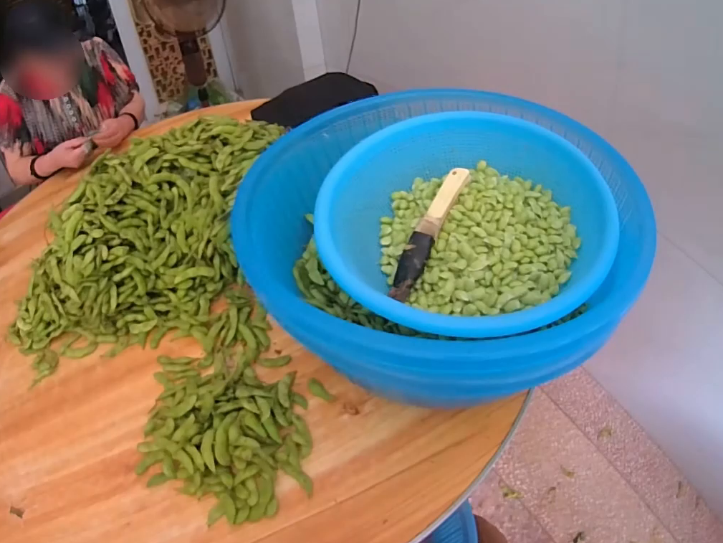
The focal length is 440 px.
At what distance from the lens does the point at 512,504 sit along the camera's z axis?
105.5cm

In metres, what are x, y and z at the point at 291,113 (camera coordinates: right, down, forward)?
(-0.153, -0.370, 0.976)

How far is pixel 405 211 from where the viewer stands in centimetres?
50.6

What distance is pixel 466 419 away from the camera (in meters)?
0.44

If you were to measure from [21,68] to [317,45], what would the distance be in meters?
1.30

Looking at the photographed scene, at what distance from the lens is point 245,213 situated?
0.41m

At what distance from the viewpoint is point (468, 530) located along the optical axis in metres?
0.47

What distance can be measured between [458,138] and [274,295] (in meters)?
0.30

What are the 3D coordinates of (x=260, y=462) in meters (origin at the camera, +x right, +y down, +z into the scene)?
(-0.096, 0.188, 0.400)

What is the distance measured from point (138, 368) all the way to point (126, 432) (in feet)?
0.31

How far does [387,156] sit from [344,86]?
60.0 cm

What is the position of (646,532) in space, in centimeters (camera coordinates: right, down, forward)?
(90.4, 73.2, 94.7)

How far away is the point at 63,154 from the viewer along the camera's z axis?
3.012 ft

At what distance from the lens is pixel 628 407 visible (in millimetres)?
1256

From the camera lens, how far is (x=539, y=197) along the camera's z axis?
45.7 cm

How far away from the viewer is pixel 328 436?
0.43 meters
